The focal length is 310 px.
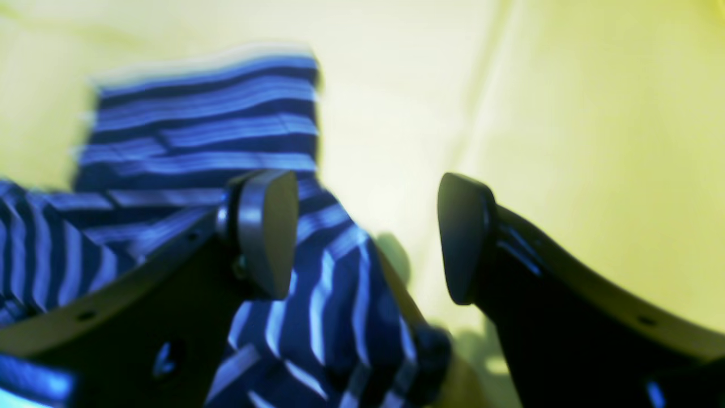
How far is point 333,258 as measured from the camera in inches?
8.30

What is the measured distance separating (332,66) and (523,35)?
0.478 ft

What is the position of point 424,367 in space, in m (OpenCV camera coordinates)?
(0.038, 0.100, 0.190)

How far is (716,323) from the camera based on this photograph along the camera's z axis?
18.2 cm

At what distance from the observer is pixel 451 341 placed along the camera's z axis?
7.79 inches

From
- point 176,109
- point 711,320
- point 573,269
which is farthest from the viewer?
point 176,109

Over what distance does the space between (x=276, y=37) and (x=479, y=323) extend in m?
0.264

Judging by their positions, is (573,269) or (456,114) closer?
(573,269)

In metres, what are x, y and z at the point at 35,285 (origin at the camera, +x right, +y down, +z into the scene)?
(-0.253, 0.063, 0.236)

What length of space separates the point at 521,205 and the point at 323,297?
14.4 cm

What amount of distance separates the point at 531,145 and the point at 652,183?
0.079 m

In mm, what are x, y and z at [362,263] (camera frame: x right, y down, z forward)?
(0, 40, 209)

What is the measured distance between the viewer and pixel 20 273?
0.239 metres

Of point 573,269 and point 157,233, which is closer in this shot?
point 573,269

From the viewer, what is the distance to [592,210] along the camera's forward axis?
0.667 feet

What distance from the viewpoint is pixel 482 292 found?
0.087 meters

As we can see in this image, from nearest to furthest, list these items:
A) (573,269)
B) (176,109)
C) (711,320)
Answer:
1. (573,269)
2. (711,320)
3. (176,109)

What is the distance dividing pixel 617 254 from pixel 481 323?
0.318 ft

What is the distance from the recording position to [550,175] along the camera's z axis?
0.691 feet

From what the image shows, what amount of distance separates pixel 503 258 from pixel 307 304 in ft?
0.458

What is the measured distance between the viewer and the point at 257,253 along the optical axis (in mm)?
83

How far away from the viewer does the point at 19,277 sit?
0.239 m
